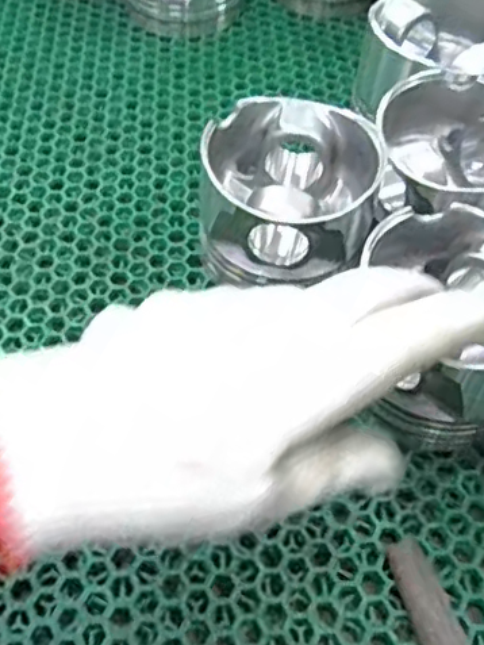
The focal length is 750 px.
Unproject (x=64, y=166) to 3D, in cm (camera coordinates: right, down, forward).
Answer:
(-10.8, -9.4, 45.0)

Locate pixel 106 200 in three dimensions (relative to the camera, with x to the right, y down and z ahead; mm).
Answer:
(-79, -71, 435)

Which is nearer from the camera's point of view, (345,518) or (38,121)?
(345,518)

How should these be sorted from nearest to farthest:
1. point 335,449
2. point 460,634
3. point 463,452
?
1. point 335,449
2. point 460,634
3. point 463,452

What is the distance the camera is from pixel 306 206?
354 millimetres

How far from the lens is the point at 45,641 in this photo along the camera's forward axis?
29.9cm

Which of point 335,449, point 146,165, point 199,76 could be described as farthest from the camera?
point 199,76

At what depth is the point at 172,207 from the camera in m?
0.43

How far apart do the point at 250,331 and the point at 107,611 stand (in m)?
0.14

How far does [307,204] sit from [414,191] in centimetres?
5.4

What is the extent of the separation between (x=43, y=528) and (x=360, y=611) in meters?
0.16

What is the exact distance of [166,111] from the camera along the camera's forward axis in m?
0.48

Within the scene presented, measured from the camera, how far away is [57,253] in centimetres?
40.8

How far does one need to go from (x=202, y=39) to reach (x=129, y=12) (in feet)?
0.20

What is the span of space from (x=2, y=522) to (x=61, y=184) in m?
0.28

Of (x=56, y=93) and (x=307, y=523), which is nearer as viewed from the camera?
(x=307, y=523)

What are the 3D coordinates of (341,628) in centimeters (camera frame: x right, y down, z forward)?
(4.0, 12.3, 30.7)

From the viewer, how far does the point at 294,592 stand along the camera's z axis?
314 mm

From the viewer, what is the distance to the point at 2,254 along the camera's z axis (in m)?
0.41

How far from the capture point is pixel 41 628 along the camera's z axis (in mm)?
301

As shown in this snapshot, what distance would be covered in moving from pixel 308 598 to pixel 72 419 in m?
0.15

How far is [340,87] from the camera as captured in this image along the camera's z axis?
0.50 meters

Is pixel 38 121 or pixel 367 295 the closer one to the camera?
pixel 367 295
